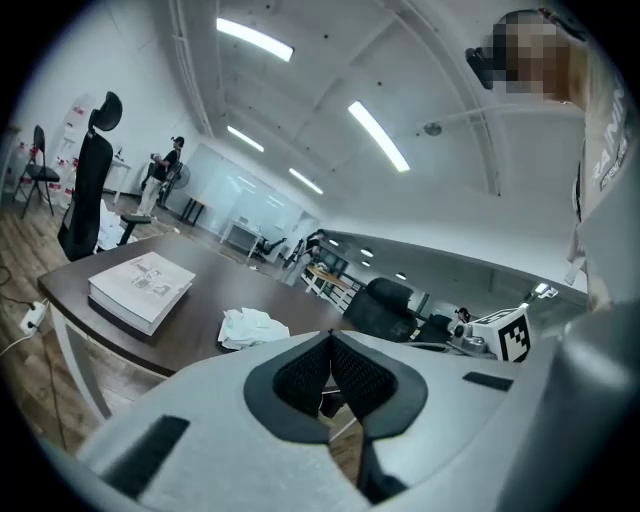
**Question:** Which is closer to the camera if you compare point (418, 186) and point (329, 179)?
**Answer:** point (418, 186)

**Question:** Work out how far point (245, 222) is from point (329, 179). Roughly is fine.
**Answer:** 3.1 m

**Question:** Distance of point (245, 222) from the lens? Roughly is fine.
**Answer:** 4.3 m

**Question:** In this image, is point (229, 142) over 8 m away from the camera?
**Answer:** no

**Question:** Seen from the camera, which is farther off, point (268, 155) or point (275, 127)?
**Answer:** point (268, 155)

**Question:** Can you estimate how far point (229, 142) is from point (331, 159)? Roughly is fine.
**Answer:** 3.5 m

